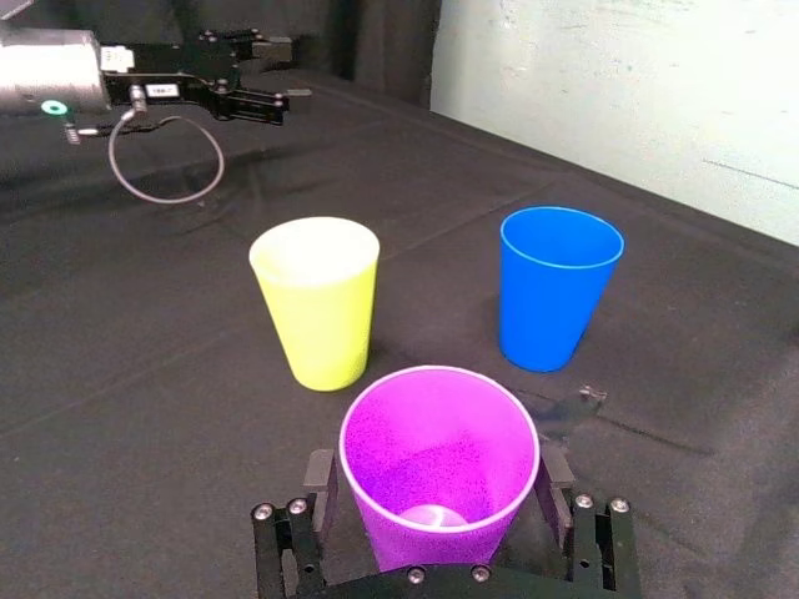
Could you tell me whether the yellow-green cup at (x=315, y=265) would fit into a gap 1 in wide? no
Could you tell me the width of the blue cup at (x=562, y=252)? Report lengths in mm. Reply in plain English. To grasp the blue cup at (x=562, y=252), the gripper must open about 52 mm.
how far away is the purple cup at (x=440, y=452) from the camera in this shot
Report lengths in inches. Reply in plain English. The estimated depth of the purple cup at (x=440, y=452) from the camera is 8.2 in.
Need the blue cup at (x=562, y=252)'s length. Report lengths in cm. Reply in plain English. Based on the photo, the length of the blue cup at (x=562, y=252) is estimated at 9.4 cm.
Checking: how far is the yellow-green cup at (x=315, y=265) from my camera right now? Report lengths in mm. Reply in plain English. In this image, the depth of the yellow-green cup at (x=315, y=265) is roughly 279 mm.
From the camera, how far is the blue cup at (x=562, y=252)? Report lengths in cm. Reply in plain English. Along the camera's viewing axis, the blue cup at (x=562, y=252) is 29.7 cm out.
